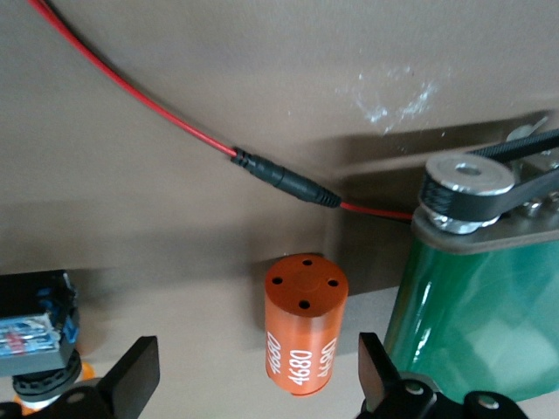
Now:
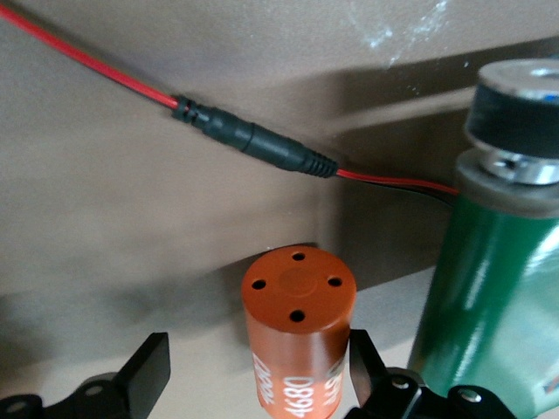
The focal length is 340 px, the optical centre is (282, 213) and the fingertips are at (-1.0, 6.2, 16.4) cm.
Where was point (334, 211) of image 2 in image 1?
[336, 231]
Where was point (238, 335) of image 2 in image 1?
[255, 319]
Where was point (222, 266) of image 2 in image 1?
[250, 265]
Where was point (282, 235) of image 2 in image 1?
[296, 245]
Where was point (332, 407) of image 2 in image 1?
[324, 379]
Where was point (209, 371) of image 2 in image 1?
[228, 347]
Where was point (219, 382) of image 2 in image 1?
[235, 357]
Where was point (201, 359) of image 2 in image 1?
[223, 335]
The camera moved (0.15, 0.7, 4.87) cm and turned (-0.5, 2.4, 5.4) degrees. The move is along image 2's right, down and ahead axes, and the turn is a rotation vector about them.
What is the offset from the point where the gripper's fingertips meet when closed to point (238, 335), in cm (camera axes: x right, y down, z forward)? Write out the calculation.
Match in image 1: (255, 319)
Lens distortion: small
Corrected for the turn = (255, 319) rotated by (0.5, -2.4, -5.4) degrees = (251, 319)
Parallax in y = 319 − 335 = -16 px
Pixels from centre = 319 − 213 = 106 px
Depth = (focal length × move down − pixels from centre × move ahead) ÷ parallax = (340 × 0.7 − 106 × 4.87) ÷ (-16) = (238 − 516.22) ÷ (-16) = -278.22 ÷ (-16) = 17.4 cm
Right of the camera = (x − centre x) × depth ÷ focal length = (238 − 282) × 17.4 ÷ 340 = -2.3 cm
Down from the camera = (y − centre y) × depth ÷ focal length = (335 − 213) × 17.4 ÷ 340 = 6.2 cm
From the fingertips = (right, down, depth) − fingertips = (-2.3, 6.2, 17.4) − (-1.0, 6.2, 16.4) = (-1.3, 0.0, 1.0) cm
Between the fingers? maybe
